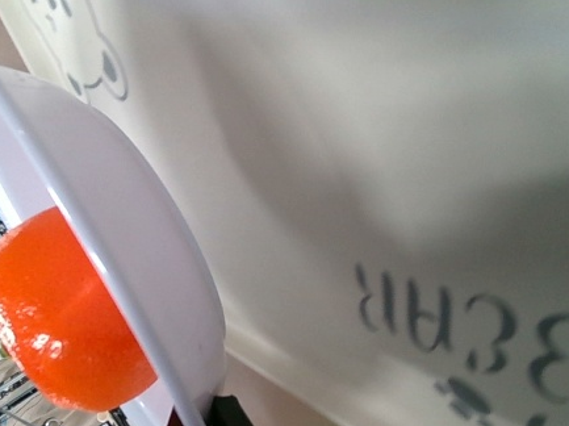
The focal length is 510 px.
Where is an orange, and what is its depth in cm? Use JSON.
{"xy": [50, 308], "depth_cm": 15.5}
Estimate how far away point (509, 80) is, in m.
0.096
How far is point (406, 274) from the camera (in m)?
0.152
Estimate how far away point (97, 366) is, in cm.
15.9
